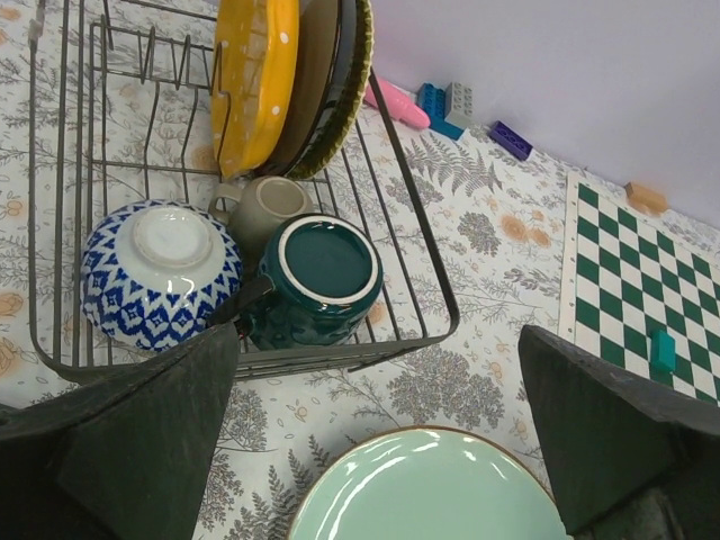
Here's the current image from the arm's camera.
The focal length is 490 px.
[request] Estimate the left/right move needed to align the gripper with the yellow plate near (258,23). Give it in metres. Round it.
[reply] From here, 0.08 m to the left.
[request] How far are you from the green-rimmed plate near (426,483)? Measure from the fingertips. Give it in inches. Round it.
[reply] Around 10 in, I'd say.
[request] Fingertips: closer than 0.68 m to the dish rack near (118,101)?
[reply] Yes.
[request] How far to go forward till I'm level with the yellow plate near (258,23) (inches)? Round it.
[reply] 10 in forward.
